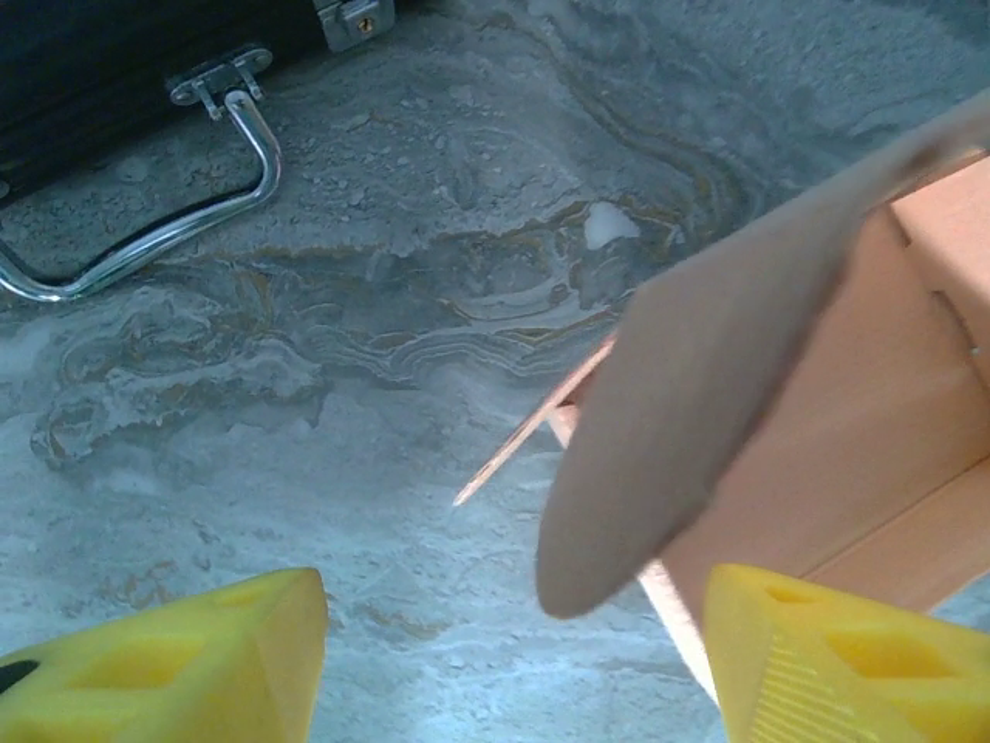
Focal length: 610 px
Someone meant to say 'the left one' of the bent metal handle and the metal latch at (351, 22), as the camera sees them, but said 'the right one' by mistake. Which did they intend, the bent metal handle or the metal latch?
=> The bent metal handle.
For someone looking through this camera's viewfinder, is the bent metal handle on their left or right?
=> Left.
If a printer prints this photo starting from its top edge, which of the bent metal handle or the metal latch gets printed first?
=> The metal latch.
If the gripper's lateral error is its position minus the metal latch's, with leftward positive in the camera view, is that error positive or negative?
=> Negative.
